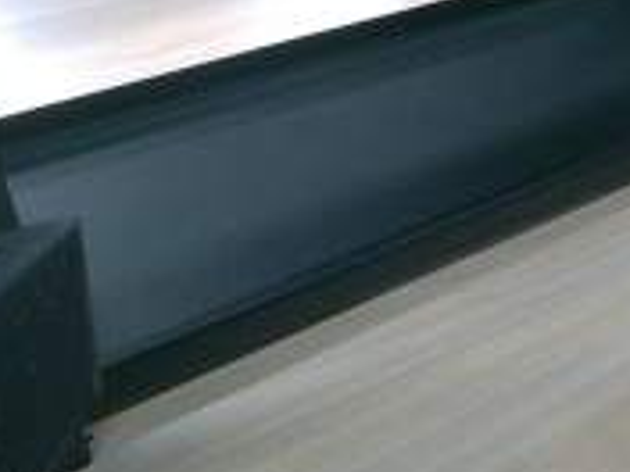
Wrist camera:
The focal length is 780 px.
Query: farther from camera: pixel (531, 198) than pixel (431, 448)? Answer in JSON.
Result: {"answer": true}
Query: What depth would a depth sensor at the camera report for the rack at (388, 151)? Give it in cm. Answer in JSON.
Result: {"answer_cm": 22.5}
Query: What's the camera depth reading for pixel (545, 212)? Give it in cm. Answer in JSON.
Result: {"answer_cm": 20.4}
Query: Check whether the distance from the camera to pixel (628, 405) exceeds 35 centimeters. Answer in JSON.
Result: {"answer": false}
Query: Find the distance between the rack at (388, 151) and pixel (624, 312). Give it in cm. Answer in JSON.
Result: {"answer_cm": 8.2}
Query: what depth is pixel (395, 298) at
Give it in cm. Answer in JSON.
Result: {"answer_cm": 18.7}
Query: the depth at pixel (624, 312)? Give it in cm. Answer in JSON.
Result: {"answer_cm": 17.7}
